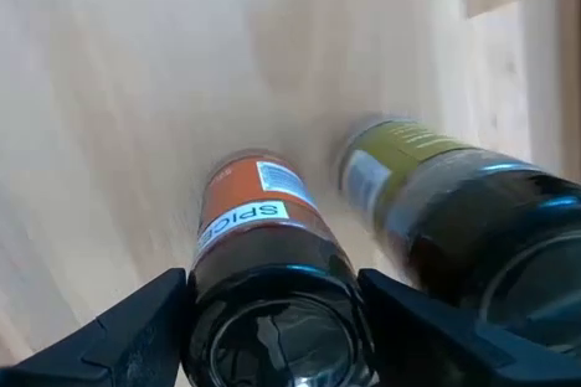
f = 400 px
Operator: Is the green-labelled jar at pixel (x=477, y=227) leftwards compared to the claw?
Robot: Nope.
Operator: Quick one: in the hand's frame, is the green-labelled jar at pixel (x=477, y=227) up or down from the tool line, and how far? Tell me briefly.
Robot: Jog 2.2 centimetres up.
Operator: Fingertips: closer than 1.6 centimetres to the orange-labelled spice jar at pixel (x=263, y=289)?
Robot: Nope.
